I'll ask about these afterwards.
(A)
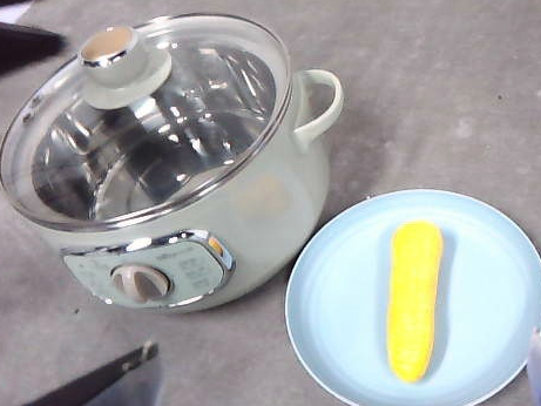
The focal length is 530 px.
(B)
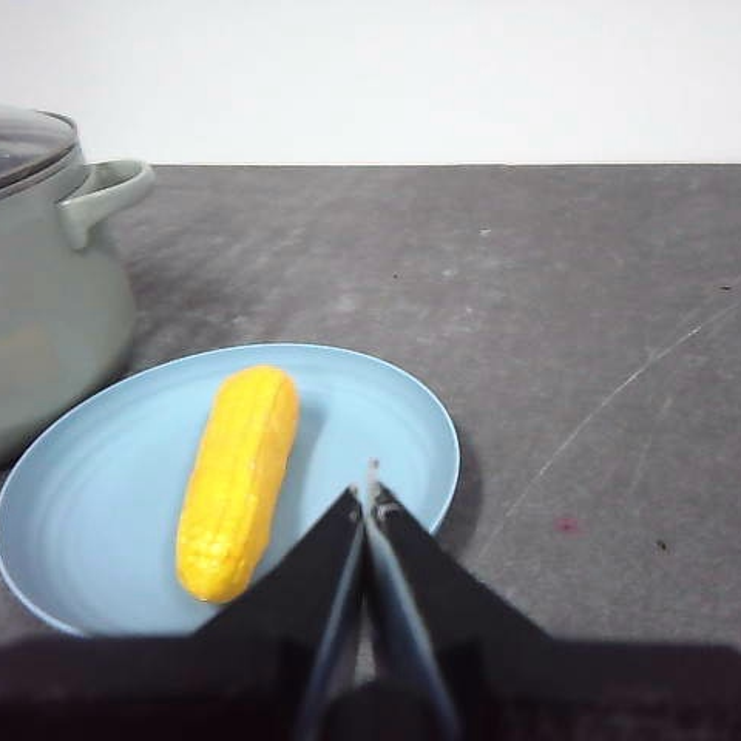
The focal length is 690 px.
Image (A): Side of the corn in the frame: right.
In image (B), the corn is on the left.
